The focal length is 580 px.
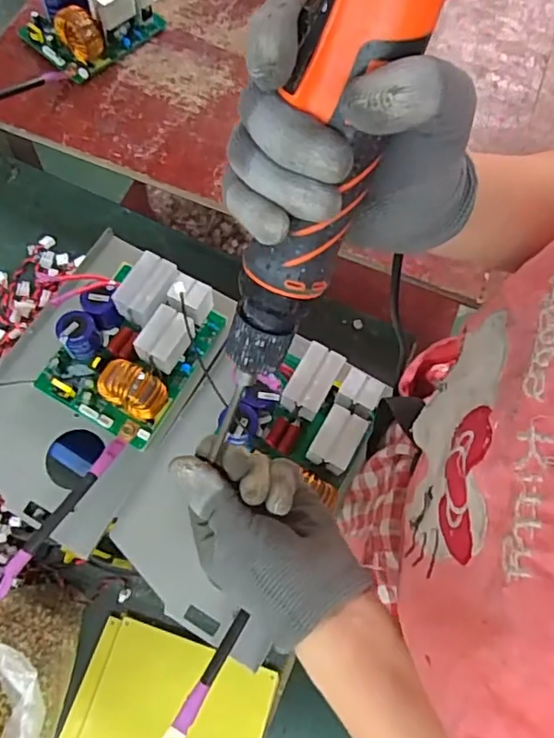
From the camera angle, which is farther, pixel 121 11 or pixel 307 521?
pixel 121 11

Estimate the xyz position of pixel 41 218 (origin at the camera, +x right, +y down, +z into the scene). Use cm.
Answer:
(-29.4, -19.0, 69.9)

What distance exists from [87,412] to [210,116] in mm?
393

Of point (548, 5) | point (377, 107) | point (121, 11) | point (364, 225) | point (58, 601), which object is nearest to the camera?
point (377, 107)

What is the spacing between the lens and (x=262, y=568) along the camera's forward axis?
12.54 inches

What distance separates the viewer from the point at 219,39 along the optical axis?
0.724 metres

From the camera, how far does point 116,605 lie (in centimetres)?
57.0

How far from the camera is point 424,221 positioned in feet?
0.875

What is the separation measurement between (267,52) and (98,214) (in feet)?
1.857

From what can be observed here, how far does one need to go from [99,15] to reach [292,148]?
60.2 centimetres

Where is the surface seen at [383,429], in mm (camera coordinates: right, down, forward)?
(88, 48, 496)

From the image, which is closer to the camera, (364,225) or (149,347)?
(364,225)

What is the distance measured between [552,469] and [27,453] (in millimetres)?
444

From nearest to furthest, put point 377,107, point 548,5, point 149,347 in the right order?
point 377,107 → point 149,347 → point 548,5

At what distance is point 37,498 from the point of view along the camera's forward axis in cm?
51.5

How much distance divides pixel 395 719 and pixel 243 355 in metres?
0.194

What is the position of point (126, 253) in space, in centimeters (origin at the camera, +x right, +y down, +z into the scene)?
(-16.0, -12.5, 60.2)

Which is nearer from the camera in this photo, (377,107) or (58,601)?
(377,107)

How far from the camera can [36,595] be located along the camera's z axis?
537mm

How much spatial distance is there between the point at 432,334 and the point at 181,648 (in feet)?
1.344

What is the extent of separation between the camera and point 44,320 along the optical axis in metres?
0.551

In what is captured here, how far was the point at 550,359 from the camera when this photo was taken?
25.2cm

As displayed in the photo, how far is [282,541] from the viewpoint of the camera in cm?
32.8
